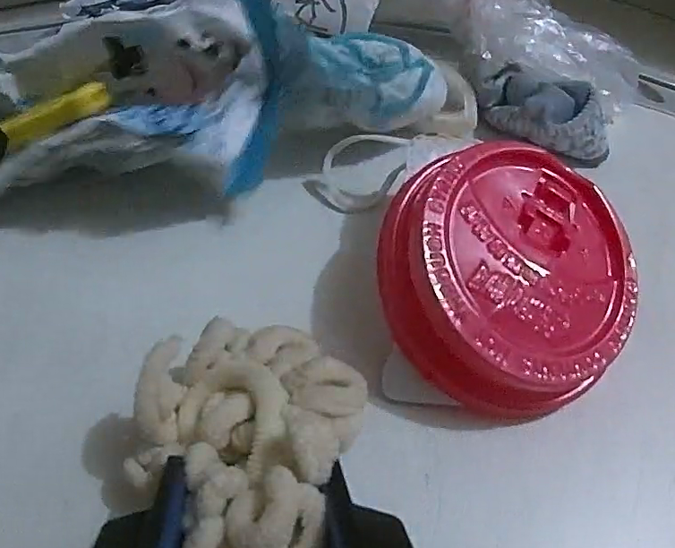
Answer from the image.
How far from the camera would you say the plastic bag located at column 527, row 21 is?
A: 0.248 metres
B: 0.113 metres
C: 0.052 metres
A
Tell me if the cloth located at column 544, row 110 is beyond 0.5 metres from the camera.
A: No
B: Yes
A
For the log: distance between the surface at column 75, row 261 and the cup lid located at column 508, row 282?
A: 0.037 metres
B: 0.150 metres
C: 0.074 metres
D: 0.301 metres
B
Which has the lower depth value, the cup lid located at column 508, row 282 or the surface at column 588, row 134?
A: the surface at column 588, row 134
B: the cup lid located at column 508, row 282
B
